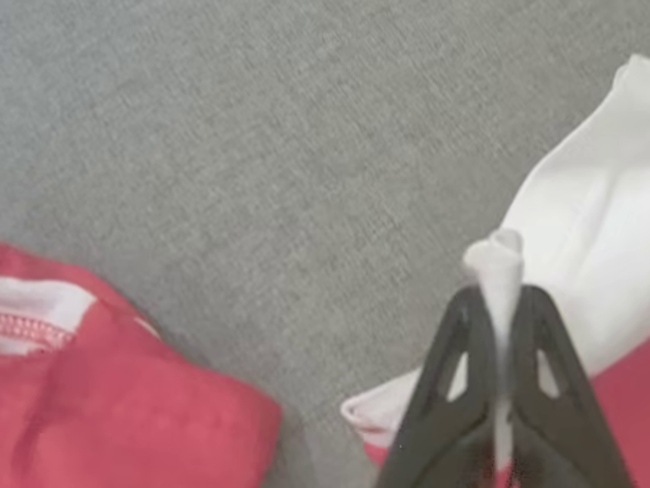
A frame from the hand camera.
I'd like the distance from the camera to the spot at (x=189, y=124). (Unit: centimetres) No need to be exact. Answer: 25 centimetres
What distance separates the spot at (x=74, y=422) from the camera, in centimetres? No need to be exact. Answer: 19 centimetres
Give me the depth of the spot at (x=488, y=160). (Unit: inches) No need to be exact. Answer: 9 inches
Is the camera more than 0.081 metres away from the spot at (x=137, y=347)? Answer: Yes
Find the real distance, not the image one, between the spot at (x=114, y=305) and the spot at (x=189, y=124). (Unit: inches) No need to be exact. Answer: 3 inches
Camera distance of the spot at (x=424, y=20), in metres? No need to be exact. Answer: 0.24 metres
